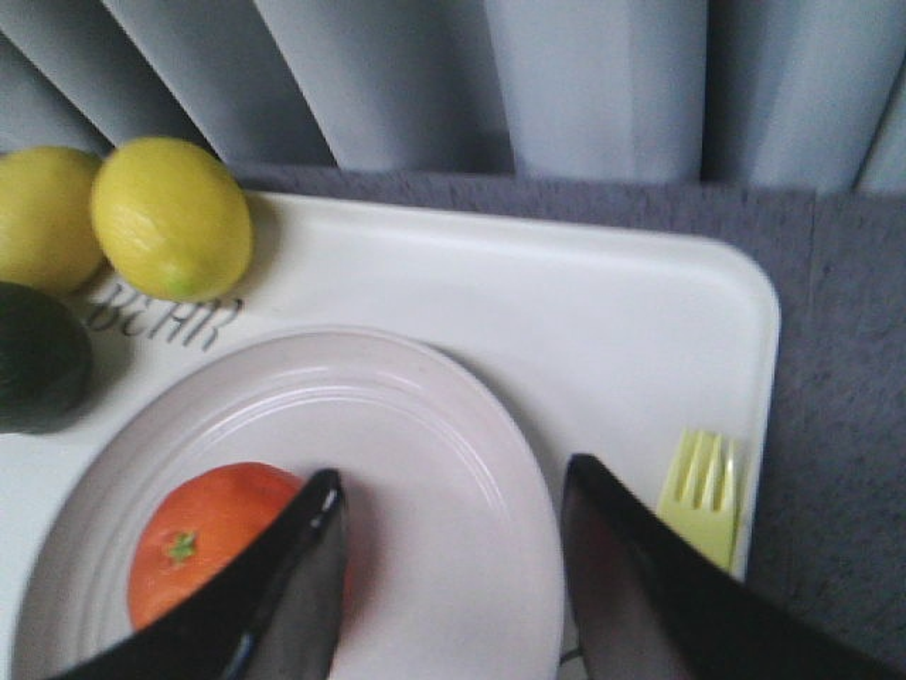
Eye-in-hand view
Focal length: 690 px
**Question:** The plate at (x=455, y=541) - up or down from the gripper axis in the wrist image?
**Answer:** Down.

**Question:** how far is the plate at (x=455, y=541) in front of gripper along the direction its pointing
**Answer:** 10.4 centimeters.

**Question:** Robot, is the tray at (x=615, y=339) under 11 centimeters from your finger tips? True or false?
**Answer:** False.

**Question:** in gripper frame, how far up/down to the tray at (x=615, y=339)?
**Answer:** Down 3.0 centimeters.

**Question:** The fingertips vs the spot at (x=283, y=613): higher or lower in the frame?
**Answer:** Higher.

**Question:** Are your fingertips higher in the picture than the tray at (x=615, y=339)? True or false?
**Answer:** False.

